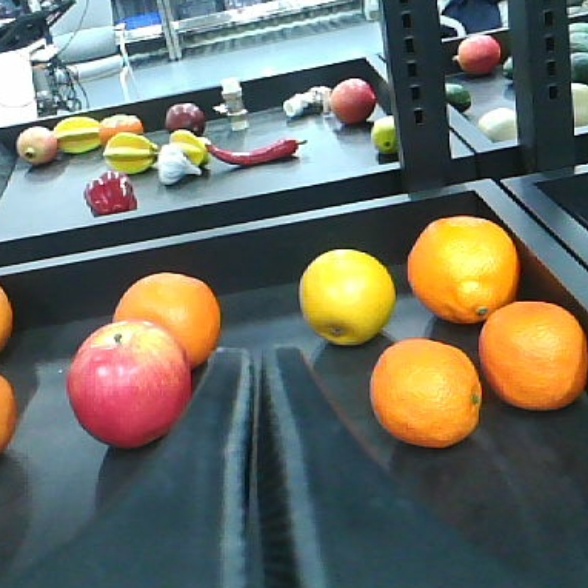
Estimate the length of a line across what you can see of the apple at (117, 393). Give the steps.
True size ≈ 9.3 cm
Opposite edges: (84, 427), (173, 338)
Size in the image = sqrt((173 - 84)^2 + (427 - 338)^2) = 126 px
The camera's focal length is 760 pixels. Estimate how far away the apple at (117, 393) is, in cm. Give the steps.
Depth = focal length * true size / size in the image = 760 * 9.3 / 126 = 56.1 cm
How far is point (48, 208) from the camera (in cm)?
123.0
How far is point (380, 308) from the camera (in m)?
0.651
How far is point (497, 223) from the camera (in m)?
0.723
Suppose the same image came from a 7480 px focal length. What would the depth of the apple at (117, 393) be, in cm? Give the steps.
Depth = focal length * true size / size in the image = 7480 * 9.3 / 126 = 552.1 cm
